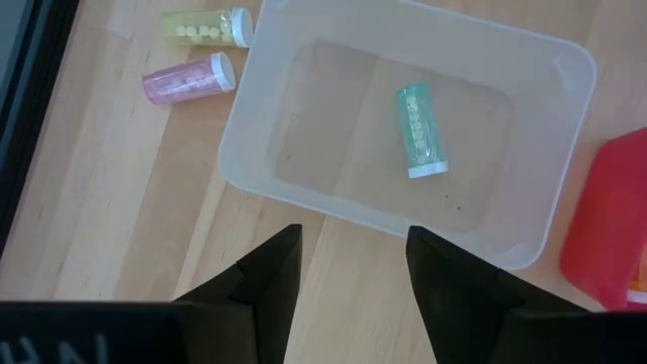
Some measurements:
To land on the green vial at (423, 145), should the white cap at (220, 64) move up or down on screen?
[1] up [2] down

2

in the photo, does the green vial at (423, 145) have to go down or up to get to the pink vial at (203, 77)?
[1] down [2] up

2

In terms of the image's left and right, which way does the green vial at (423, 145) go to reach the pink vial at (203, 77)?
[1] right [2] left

2

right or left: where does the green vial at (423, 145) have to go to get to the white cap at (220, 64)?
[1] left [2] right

1

